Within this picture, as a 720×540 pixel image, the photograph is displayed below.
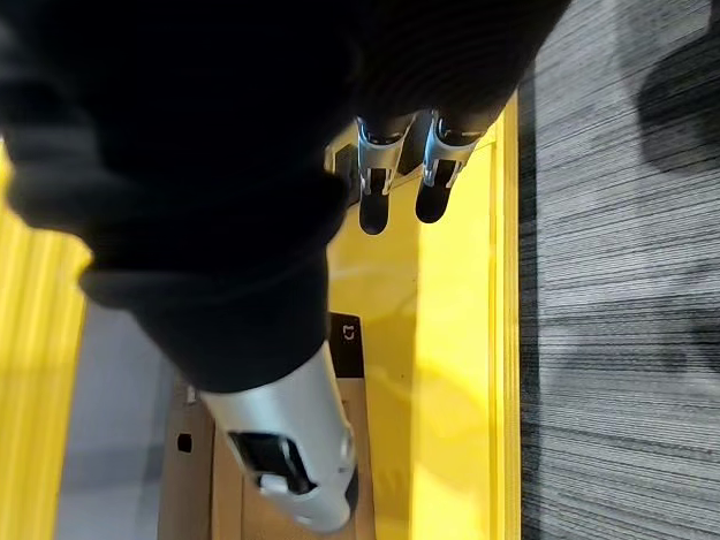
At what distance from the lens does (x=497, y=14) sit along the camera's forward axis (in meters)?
0.064

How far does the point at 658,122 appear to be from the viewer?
0.502 m

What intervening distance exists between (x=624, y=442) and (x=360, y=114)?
0.583 m

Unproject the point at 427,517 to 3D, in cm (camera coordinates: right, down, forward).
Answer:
(9.6, 34.9, 47.7)

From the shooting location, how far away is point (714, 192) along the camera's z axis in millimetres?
442

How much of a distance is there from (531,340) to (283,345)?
0.588 metres

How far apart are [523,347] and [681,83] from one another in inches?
16.92

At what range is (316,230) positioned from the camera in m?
0.067

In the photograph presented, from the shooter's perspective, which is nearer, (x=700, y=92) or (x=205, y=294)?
(x=205, y=294)

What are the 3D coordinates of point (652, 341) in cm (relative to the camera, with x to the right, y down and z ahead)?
(38.3, 9.4, 46.0)

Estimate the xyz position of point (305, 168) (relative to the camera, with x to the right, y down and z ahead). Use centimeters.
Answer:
(-0.9, -1.7, 5.9)

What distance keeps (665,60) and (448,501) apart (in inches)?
27.20

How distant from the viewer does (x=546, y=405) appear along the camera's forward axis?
53.7cm

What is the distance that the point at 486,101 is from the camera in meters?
0.082

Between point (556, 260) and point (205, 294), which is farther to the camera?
point (556, 260)

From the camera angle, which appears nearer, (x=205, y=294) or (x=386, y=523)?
(x=205, y=294)

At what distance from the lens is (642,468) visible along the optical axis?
0.439 meters

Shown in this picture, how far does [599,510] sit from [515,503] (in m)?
0.116

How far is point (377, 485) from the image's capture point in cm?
53.5

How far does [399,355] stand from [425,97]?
1.651 ft

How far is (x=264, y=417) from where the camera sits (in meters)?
0.082
